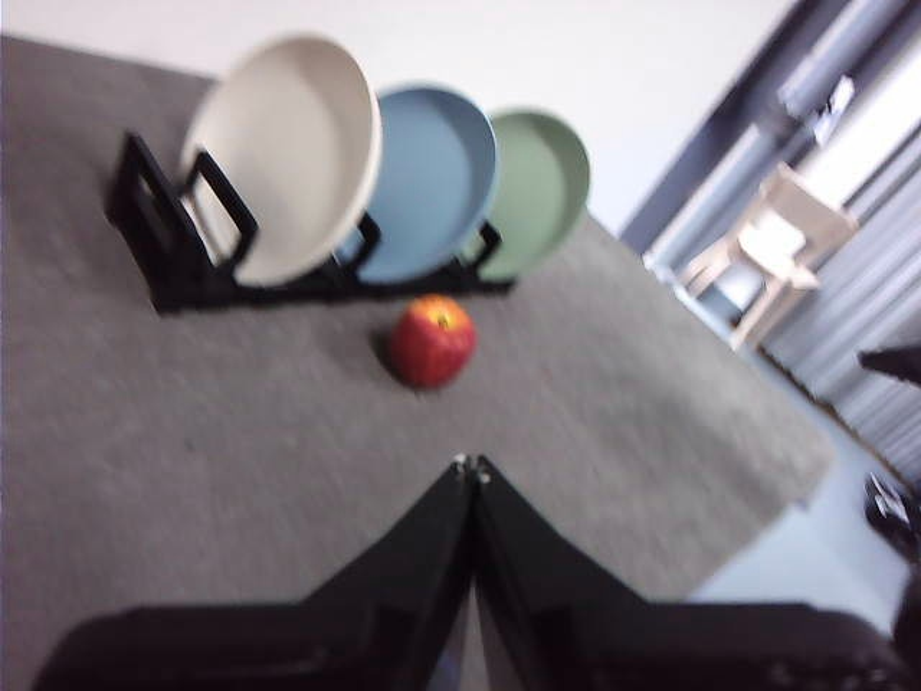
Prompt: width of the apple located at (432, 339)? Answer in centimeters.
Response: About 6.5 centimeters, judging by the image.

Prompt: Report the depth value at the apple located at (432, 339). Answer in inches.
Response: 20.1 inches or so.

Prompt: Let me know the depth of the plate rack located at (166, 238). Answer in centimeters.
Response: Its depth is about 48.5 centimeters.

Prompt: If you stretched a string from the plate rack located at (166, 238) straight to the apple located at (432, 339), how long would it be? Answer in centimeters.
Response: 21.0 centimeters

